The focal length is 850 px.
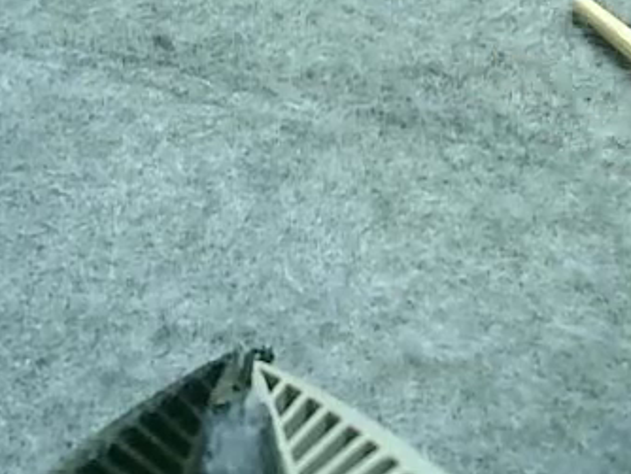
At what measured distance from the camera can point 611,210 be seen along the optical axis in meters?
0.187

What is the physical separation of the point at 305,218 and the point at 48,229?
0.060m

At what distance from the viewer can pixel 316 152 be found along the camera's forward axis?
20.0 centimetres

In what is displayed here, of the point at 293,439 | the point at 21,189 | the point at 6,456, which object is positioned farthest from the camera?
the point at 21,189

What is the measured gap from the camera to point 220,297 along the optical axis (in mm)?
185

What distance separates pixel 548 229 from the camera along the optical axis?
0.186 meters

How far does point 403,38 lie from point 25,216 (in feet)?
0.334

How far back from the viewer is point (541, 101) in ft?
0.662

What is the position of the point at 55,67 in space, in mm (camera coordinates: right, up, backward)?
(-68, 44, -220)

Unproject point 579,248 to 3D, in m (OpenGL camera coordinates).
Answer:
(0.056, -0.002, -0.183)

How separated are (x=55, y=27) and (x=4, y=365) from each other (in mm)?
95

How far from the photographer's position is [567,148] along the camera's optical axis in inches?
7.69

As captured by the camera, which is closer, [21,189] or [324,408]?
[324,408]

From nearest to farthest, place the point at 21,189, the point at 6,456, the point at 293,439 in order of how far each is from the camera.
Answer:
the point at 293,439
the point at 6,456
the point at 21,189

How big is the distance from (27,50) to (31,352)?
3.40 inches

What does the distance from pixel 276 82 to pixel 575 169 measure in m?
0.074

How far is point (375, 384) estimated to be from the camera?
0.172 meters

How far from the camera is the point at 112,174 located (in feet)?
0.664

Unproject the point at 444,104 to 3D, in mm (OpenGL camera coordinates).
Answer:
(31, 31, -203)

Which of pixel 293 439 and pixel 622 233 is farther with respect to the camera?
pixel 622 233

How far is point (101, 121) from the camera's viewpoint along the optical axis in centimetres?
21.0

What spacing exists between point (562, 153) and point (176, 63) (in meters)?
0.097

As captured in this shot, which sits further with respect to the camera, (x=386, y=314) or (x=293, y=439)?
(x=386, y=314)
